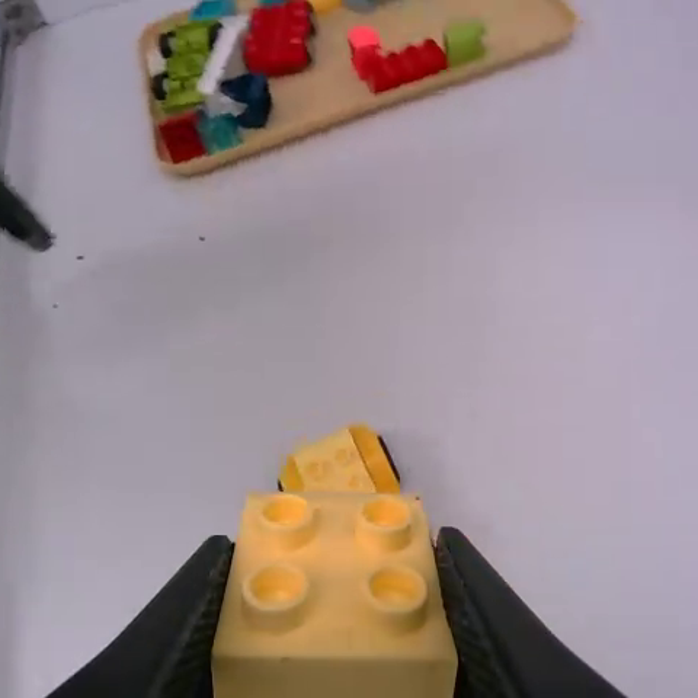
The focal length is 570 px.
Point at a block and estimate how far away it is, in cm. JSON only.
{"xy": [332, 611], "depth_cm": 7.9}
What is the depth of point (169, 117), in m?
0.509
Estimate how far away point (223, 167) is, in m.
0.479
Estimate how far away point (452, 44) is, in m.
0.464
